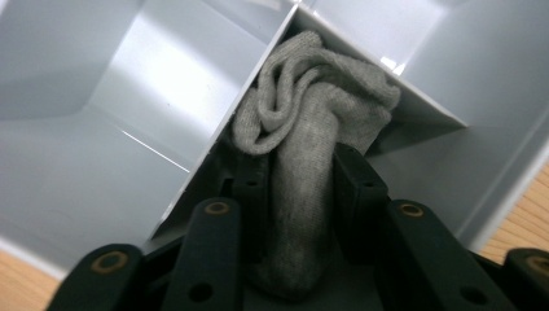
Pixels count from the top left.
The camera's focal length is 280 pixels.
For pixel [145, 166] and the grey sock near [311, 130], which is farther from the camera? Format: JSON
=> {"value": "pixel [145, 166]"}
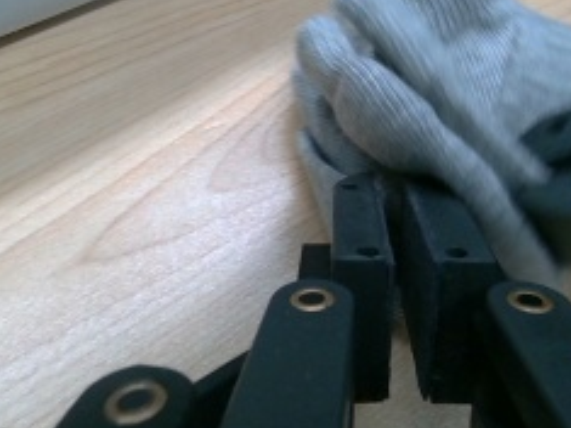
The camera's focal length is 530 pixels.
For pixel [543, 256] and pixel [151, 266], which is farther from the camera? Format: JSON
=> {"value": "pixel [151, 266]"}
